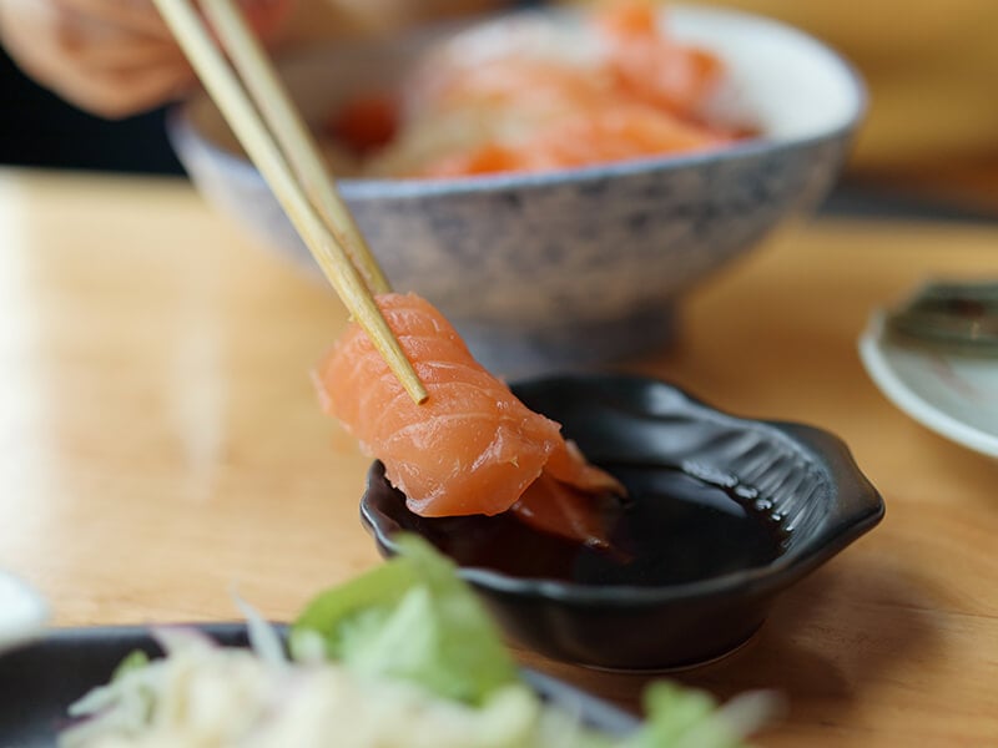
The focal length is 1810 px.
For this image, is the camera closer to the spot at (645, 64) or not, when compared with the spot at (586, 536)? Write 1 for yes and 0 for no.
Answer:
0
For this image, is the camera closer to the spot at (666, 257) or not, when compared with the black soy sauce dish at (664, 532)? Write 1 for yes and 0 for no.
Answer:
0
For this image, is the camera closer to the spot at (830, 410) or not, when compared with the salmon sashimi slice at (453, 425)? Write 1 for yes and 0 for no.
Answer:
0
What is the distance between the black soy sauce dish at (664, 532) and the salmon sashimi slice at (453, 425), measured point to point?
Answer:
51 millimeters
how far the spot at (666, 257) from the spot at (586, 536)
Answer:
117 millimeters
